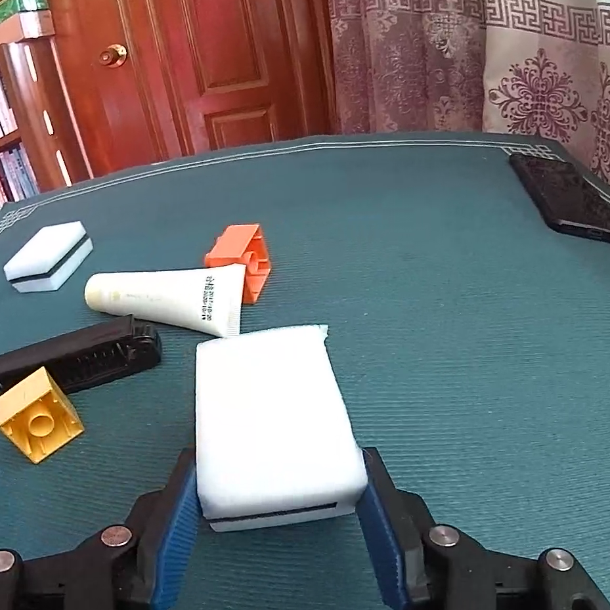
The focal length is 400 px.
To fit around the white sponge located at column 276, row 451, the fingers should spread 43mm.
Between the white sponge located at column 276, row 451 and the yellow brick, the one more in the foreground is the white sponge.
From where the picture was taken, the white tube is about 195mm away.
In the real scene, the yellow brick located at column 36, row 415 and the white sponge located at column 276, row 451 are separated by 114mm, point to point.
